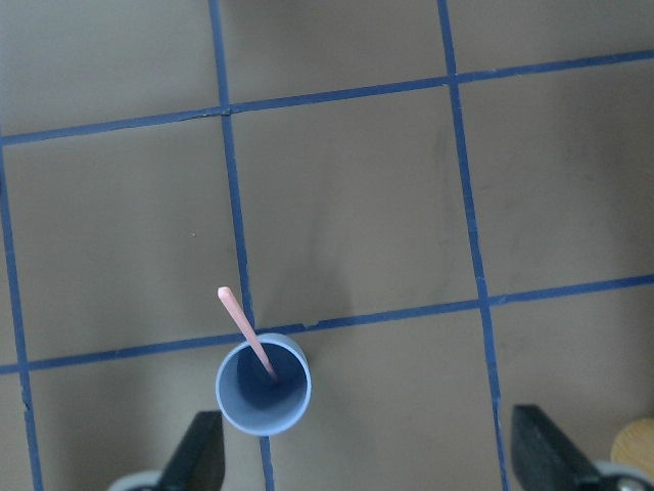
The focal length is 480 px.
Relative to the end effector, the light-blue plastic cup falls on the left.
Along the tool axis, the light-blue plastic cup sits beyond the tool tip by 0.268 metres.
